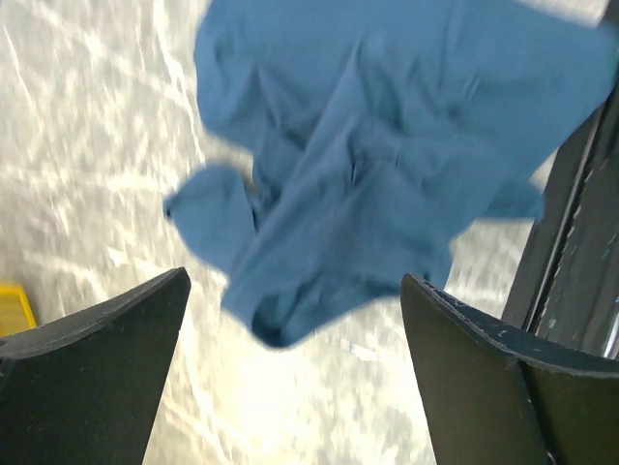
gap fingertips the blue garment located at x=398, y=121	23.4 centimetres
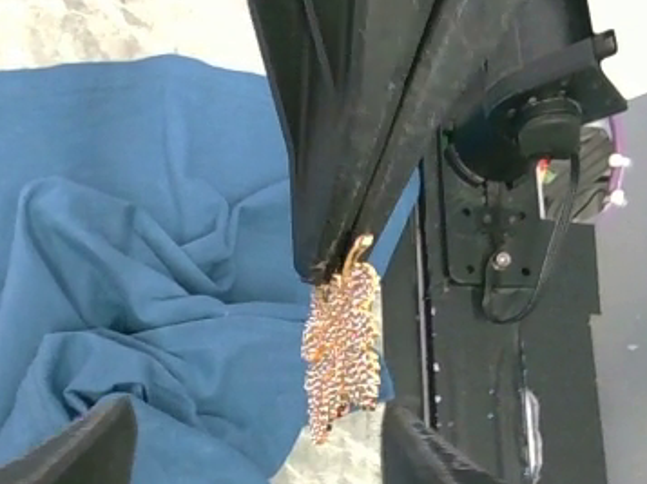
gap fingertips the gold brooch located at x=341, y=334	2.7 centimetres
